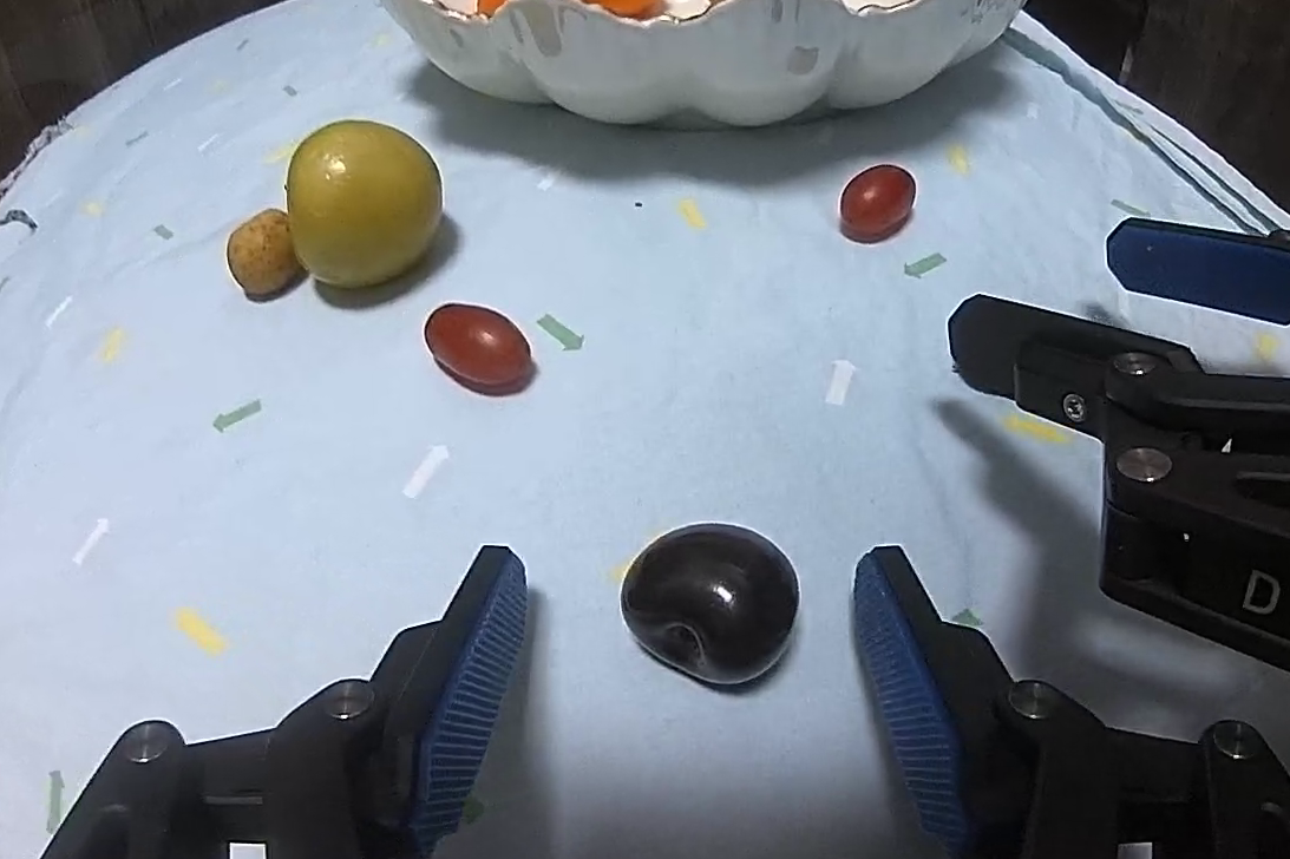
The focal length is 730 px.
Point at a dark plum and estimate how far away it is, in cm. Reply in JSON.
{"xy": [709, 622], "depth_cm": 10.8}
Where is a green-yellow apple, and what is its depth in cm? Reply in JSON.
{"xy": [365, 205], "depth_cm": 17.0}
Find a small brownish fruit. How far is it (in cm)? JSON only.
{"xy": [260, 253], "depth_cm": 18.5}
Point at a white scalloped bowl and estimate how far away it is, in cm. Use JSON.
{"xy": [699, 67], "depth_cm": 19.1}
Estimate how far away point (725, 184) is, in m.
0.223
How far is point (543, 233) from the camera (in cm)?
20.8
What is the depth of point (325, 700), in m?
0.071
